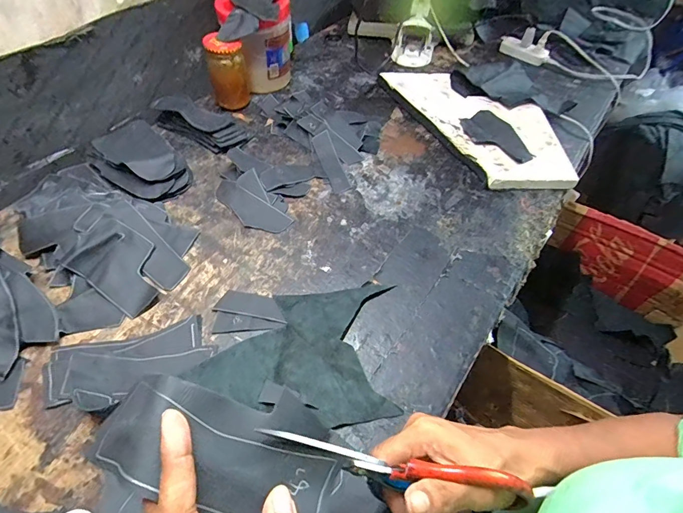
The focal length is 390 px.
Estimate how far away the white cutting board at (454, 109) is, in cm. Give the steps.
Edge pixels: (380, 74), (577, 182)
True span ≈ 39.6 cm
Span in pixels = √((577 − 380)² + (182 − 74)²) = 225 px
Distance = focal length × true span / span in pixels = 390 × 39.6 / 225 = 68.6 cm
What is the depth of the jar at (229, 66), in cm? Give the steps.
Edge pixels: (216, 31), (234, 111)
True span ≈ 14.0 cm
Span in pixels = √((234 − 216)² + (111 − 31)²) = 82 px
Distance = focal length × true span / span in pixels = 390 × 14.0 / 82 = 66.6 cm
